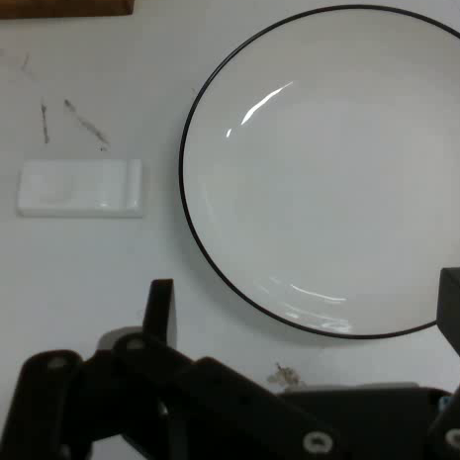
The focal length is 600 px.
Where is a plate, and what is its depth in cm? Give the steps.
Pixel: (351, 150)
Edge pixels: (350, 6), (350, 336)
Size in pixels = 336 - 6 = 330 px
Real size ≈ 17.4 cm
Depth = focal length · real size / size in pixels = 600 · 17.4 / 330 = 31.6 cm
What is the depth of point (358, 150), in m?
0.332
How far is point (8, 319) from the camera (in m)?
0.333
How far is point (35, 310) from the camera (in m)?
0.333
